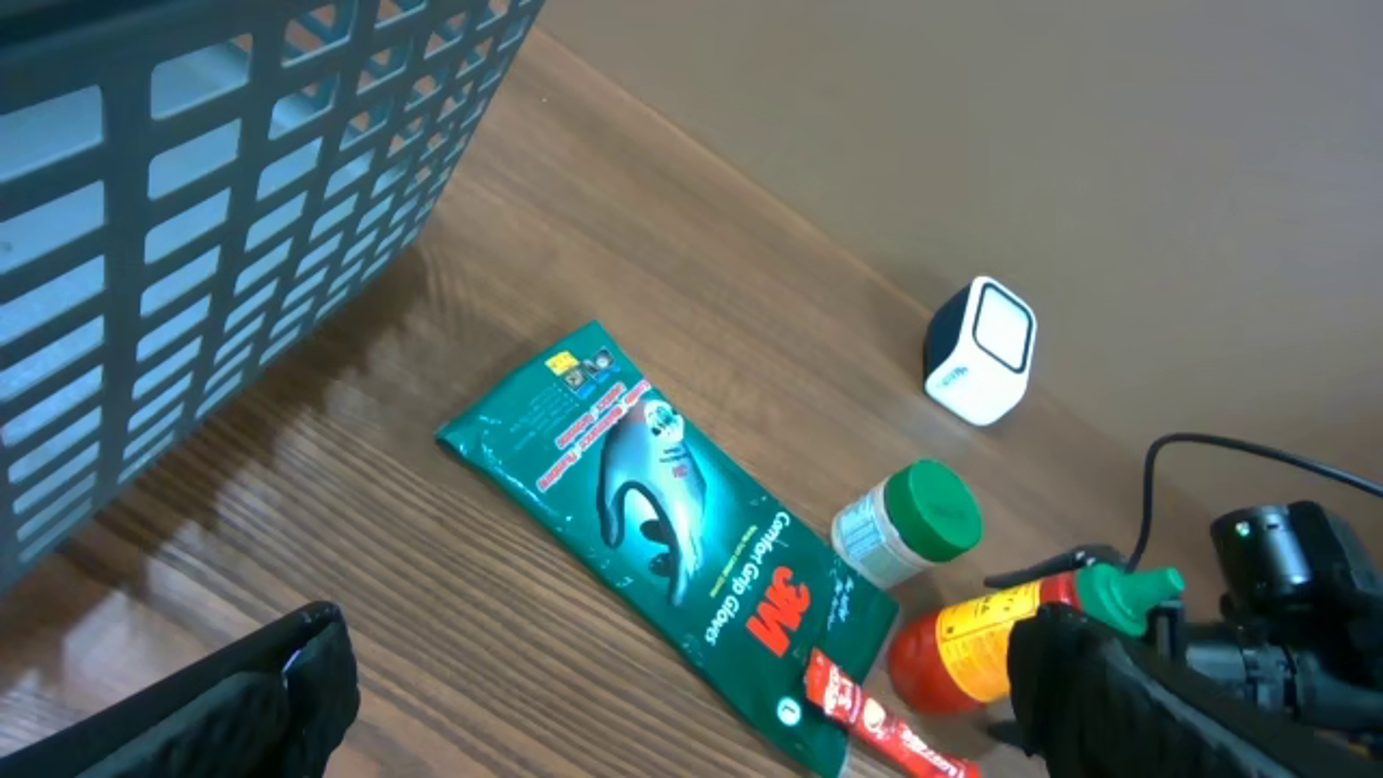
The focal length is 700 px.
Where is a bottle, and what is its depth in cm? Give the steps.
Location: (910, 526)
Endpoints: (848, 562), (968, 490)
Apparent size = √((968 - 848)² + (562 - 490)²) = 140 px
True size ≈ 9.4 cm
Depth = focal length × true size / apparent size = 700 × 9.4 / 140 = 47.0 cm
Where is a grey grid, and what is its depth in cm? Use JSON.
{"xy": [94, 418], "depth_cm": 22.4}
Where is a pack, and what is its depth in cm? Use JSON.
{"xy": [578, 435], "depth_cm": 41.4}
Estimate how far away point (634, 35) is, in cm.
68.4
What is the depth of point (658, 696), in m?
0.37
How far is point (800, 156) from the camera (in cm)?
72.4
